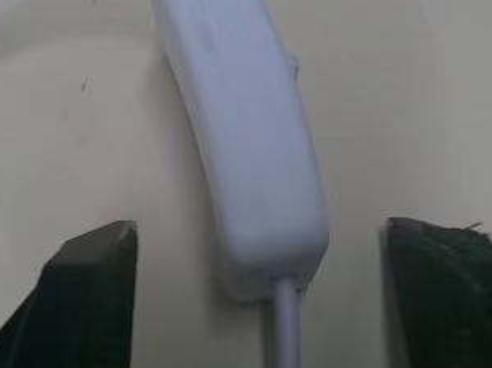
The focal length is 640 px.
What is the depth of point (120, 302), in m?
0.097
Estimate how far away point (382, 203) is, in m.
0.108
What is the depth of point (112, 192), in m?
0.115
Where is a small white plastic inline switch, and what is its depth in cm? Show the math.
Position in the image: (220, 41)
Edges: (191, 123), (298, 94)
Apparent size = √((298 − 191)² + (123 − 94)²) = 111 px
Physical size ≈ 1.5 cm
Distance from the camera = focal length × physical size / apparent size = 640 × 1.5 / 111 = 8.6 cm
